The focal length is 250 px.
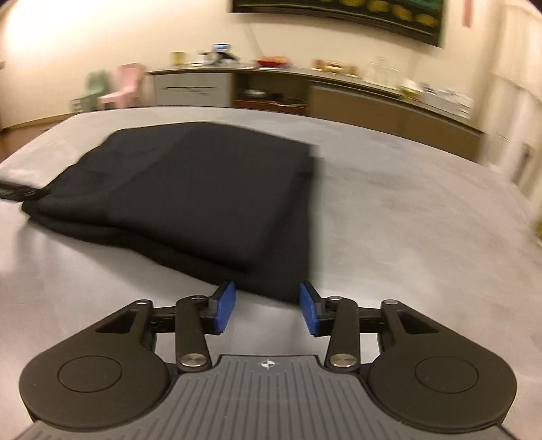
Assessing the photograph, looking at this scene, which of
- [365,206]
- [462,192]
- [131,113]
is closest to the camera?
[365,206]

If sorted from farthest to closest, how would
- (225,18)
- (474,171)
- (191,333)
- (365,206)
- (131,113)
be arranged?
(225,18)
(131,113)
(474,171)
(365,206)
(191,333)

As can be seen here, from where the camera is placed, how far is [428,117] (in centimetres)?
116.0

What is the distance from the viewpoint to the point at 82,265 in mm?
179

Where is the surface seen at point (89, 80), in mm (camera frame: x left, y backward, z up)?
(1823, -1758, 1498)

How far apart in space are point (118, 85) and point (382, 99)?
7.422 feet

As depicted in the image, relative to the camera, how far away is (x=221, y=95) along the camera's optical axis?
4.674ft

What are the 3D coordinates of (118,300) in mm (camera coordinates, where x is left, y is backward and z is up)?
(112, -160, -54)

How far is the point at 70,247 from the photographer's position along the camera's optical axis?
19.2cm

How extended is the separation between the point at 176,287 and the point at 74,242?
130 millimetres

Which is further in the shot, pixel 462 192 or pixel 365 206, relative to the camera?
pixel 462 192

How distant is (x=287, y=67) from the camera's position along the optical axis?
4.717ft

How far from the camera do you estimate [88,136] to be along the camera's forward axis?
407mm

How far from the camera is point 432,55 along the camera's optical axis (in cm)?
114.0

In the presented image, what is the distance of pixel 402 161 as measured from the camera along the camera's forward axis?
0.348 m

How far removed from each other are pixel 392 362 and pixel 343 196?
8.54 inches

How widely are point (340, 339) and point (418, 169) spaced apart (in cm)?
36.2

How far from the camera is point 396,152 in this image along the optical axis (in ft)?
1.232

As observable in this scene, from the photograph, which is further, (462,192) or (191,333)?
(462,192)

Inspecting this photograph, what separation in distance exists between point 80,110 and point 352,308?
274.5 cm

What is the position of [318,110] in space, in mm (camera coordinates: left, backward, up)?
(-286, -1348, 683)

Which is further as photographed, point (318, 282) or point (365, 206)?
point (365, 206)

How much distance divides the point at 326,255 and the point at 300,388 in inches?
5.82
